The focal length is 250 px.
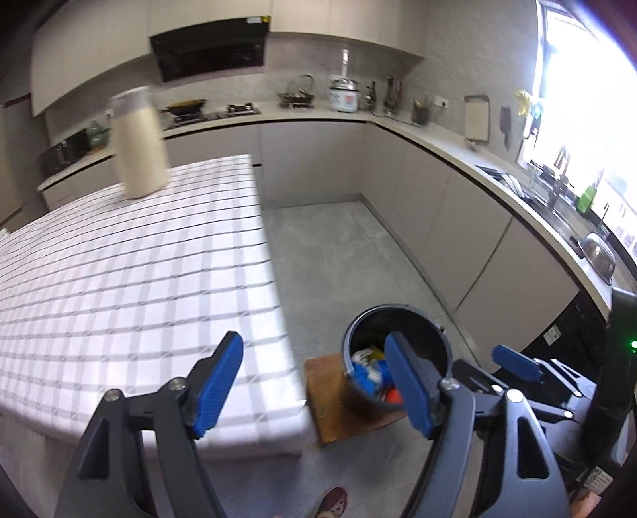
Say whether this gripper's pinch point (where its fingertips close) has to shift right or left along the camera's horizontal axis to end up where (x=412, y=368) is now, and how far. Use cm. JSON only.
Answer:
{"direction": "right", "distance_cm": 4.2}

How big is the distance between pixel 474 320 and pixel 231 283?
1.263 meters

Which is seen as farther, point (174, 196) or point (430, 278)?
point (430, 278)

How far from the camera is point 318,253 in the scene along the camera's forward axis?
5.377 ft

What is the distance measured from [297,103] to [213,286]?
1.916 metres

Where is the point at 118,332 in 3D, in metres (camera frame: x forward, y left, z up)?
(0.226, 0.240, -0.076)

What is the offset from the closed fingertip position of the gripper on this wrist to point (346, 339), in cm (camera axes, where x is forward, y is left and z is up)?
(32.7, -6.9, -9.9)

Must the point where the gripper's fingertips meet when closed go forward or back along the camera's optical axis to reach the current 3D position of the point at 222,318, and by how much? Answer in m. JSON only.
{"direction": "forward", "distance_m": 0.125}

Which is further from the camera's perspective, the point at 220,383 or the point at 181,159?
the point at 181,159

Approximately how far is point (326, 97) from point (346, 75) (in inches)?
12.15

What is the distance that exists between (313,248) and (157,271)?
1.394m

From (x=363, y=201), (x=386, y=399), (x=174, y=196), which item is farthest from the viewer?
(x=363, y=201)

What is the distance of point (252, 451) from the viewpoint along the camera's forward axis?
0.175 m

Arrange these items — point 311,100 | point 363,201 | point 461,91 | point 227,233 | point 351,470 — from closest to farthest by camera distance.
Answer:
point 227,233, point 351,470, point 461,91, point 311,100, point 363,201

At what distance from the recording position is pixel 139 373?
19.5 cm

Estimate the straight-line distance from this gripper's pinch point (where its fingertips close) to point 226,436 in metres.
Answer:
0.137

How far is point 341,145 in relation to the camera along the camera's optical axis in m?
1.707

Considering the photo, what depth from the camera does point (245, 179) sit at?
0.507 m

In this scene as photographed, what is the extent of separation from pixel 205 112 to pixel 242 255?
207.3cm

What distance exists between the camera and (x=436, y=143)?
1145 millimetres

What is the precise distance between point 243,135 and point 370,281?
1319 millimetres

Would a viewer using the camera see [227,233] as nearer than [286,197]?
Yes

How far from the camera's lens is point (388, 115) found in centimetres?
175.4

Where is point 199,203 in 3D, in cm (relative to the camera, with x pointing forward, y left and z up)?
(43.1, 22.1, 13.5)

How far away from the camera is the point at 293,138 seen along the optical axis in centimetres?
158.2

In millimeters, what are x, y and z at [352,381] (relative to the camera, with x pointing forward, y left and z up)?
(405, -75, -201)

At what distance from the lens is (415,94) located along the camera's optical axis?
1642 millimetres
